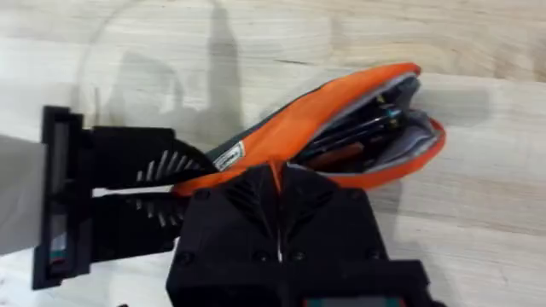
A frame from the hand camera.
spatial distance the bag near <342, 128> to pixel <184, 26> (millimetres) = 206
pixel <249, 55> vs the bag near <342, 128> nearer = bag near <342, 128>
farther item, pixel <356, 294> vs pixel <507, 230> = pixel <507, 230>
